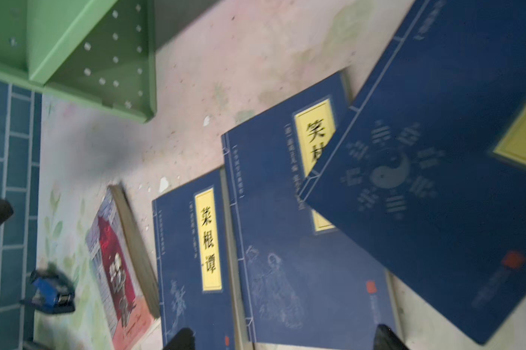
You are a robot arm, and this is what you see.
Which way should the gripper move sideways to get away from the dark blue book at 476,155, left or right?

left

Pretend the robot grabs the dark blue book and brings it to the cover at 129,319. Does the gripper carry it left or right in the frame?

left

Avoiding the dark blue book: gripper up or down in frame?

down

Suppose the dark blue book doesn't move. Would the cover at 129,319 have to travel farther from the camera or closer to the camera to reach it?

closer

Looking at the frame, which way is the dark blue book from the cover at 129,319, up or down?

up

